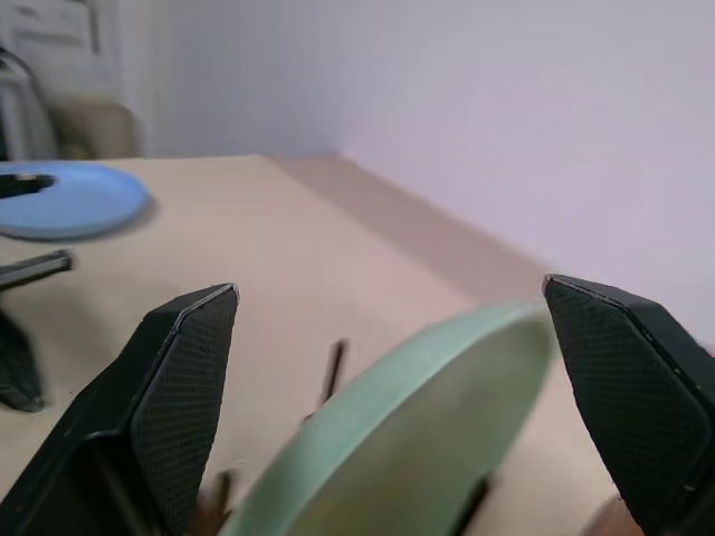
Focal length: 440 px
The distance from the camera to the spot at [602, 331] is 7.8 centimeters.
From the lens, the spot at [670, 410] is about 6.2 centimeters away.
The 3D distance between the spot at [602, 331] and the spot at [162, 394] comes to 7.4 centimeters.
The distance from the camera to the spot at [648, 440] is 6.7 centimeters.
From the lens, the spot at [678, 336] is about 6.7 centimeters away.
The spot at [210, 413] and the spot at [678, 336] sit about 8.0 centimeters from each other.
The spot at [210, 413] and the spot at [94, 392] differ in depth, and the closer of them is the spot at [94, 392].
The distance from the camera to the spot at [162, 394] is 6.4 centimeters.
